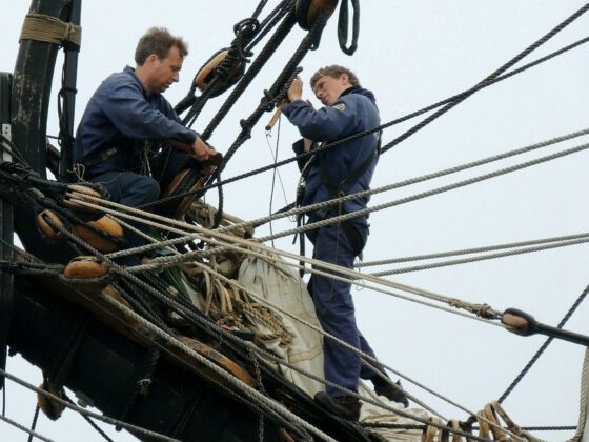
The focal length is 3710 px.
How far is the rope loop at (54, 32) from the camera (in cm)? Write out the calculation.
Edges: (21, 25), (81, 34)
Physical size ≈ 30.0 cm
Size in the image = √((81 − 21)² + (34 − 25)²) = 61 px
Depth = focal length × physical size / size in the image = 3710 × 30.0 / 61 = 1824.6 cm
